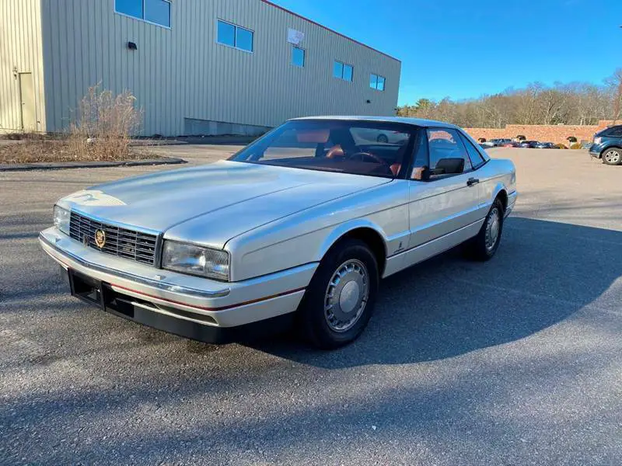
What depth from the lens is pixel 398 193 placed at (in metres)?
3.41

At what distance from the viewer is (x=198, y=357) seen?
2906mm

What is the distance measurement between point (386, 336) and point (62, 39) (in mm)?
18104

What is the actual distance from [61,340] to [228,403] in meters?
1.26

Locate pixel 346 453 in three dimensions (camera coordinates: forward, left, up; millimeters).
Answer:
(2133, -157, -976)

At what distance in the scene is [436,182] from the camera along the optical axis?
390 cm

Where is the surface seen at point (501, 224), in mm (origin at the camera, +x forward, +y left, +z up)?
(5504, -2172, 102)

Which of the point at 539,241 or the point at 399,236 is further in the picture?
the point at 539,241

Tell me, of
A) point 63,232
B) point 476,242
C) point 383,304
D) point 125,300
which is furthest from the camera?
point 476,242

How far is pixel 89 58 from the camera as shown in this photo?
58.4ft

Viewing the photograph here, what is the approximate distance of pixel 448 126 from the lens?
185 inches

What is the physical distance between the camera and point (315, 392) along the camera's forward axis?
8.52 ft

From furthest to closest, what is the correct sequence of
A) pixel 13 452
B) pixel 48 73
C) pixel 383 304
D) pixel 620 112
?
pixel 620 112, pixel 48 73, pixel 383 304, pixel 13 452

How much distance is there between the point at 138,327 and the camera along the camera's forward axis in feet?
10.7

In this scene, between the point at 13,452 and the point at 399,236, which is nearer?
the point at 13,452

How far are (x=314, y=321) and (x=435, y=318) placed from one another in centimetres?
126

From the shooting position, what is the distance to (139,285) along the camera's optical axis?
8.09ft

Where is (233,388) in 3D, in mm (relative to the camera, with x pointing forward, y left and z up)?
(2596, 417, -840)

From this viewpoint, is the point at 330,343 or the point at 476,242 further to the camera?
the point at 476,242

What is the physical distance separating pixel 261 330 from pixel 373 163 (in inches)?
70.0

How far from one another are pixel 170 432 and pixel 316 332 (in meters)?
1.00

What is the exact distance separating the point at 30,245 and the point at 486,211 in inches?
182

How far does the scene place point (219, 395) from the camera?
2.53 meters
